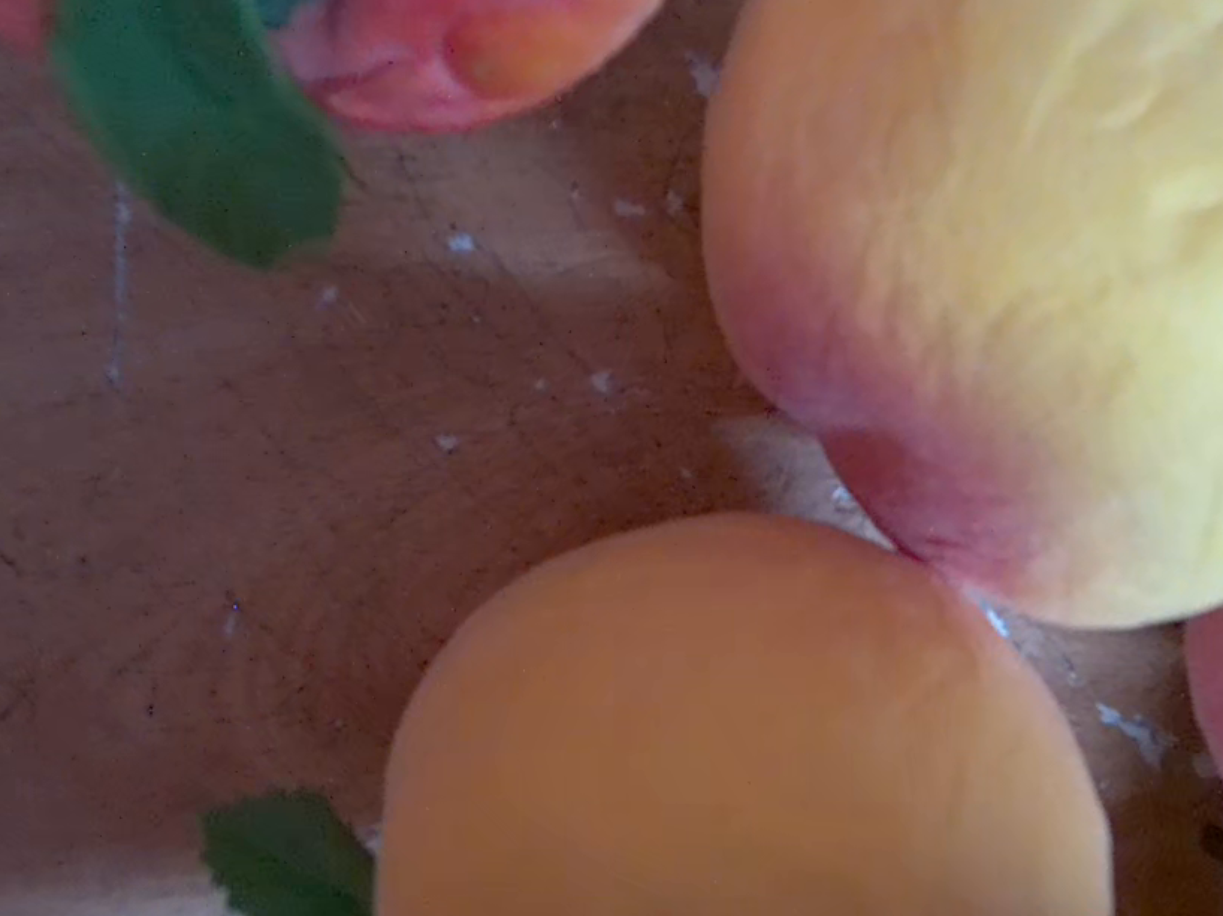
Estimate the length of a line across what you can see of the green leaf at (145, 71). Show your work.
True size ≈ 1.7 cm
Opposite edges: (61, 86), (273, 49)
Size in the image = √((273 − 61)² + (86 − 49)²) = 215 px
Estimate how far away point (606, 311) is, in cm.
12.7
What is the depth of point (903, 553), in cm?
10.4
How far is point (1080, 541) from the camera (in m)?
0.085
